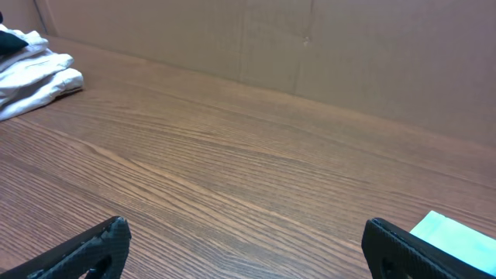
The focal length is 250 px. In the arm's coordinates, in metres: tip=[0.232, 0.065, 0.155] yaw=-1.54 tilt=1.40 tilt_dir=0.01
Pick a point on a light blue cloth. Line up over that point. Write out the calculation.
Light blue cloth: at (470, 246)
Spot straight below the gripper: below the image
Error right in the image ≈ 0.291 m
Error up in the image ≈ 0.118 m
Image right, in the arm's axes = (cos(yaw), sin(yaw)) = (cos(-1.54), sin(-1.54)) = (0.031, -1.000)
Image up, in the arm's axes = (-sin(yaw), cos(yaw)) = (1.000, 0.031)
Move = error right * image right + error up * image up = 0.291 * (0.031, -1.000) + 0.118 * (1.000, 0.031) = (0.127, -0.287) m
New position = tip + move = (0.232, 0.065) + (0.127, -0.287) = (0.359, -0.222) m
Distance to move = sqrt(0.127^2 + (-0.287)^2) = 0.314 m
Lined up before the move (within 0.02 m)? 0.314 >= 0.02, so no
